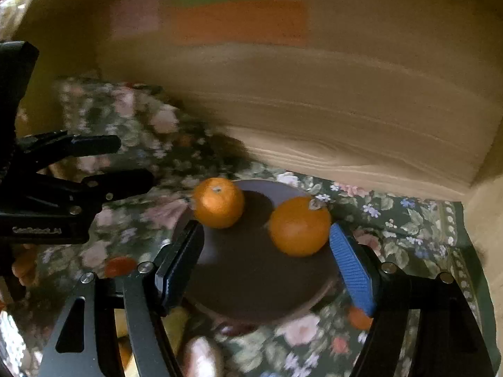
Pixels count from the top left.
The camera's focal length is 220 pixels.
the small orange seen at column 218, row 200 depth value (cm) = 23
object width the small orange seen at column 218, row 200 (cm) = 6
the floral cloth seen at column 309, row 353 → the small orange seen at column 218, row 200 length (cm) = 18
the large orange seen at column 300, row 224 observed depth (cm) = 20
